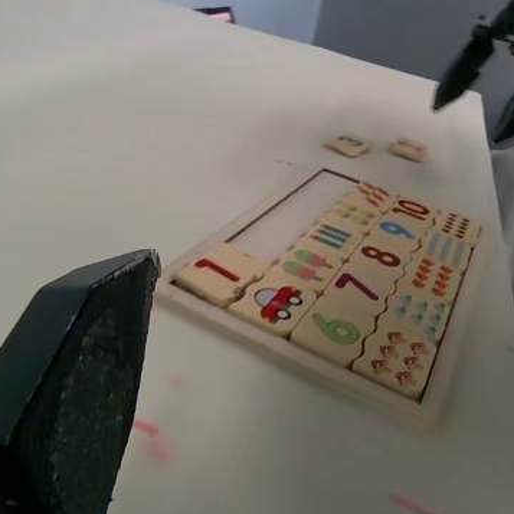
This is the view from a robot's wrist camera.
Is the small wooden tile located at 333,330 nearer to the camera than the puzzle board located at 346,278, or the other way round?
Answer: The small wooden tile
